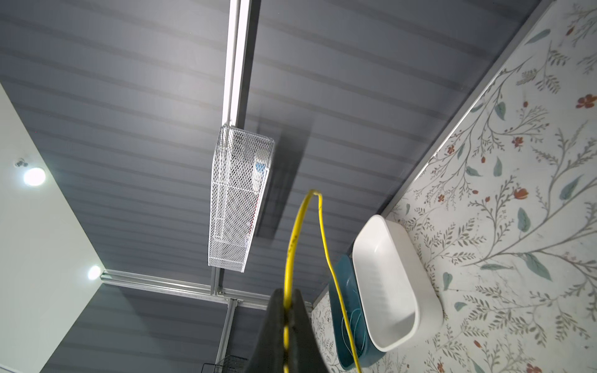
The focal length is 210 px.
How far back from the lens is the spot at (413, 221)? 476 millimetres.
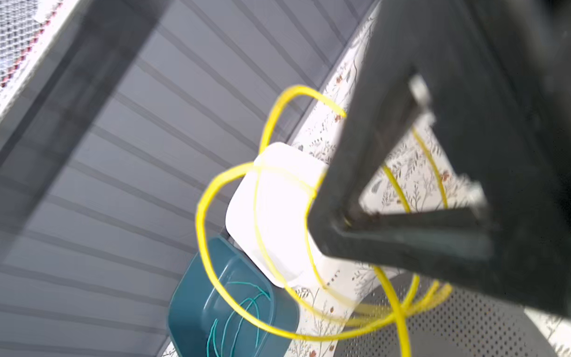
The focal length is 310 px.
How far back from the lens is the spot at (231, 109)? 618 millimetres.
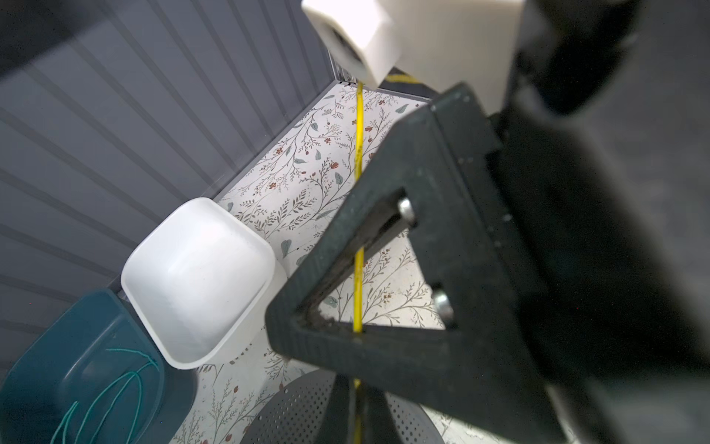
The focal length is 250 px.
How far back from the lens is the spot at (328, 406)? 68 millimetres.
